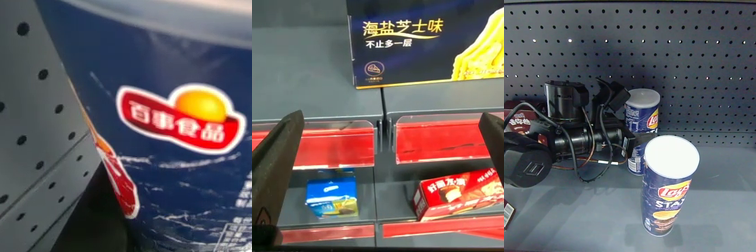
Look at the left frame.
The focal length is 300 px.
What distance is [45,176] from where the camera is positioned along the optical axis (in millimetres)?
186

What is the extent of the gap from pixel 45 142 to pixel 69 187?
52 millimetres

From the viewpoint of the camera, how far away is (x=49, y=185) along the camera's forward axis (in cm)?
19.2

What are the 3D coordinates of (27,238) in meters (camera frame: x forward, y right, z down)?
(0.199, -0.062, 0.073)

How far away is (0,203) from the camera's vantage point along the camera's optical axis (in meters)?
0.166

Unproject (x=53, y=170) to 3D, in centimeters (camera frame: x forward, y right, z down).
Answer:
(18.8, -4.3, 2.7)

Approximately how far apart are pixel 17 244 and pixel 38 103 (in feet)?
0.315

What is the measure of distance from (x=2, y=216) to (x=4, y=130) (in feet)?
0.183

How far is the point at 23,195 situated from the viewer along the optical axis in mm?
177

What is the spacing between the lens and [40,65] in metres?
0.144

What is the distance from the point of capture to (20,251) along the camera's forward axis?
19.9cm

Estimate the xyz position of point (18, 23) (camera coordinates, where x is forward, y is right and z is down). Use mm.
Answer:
(126, -41, -40)

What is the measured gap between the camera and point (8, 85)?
13.6 centimetres

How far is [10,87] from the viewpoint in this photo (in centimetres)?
13.7

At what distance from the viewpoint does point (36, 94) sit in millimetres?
150
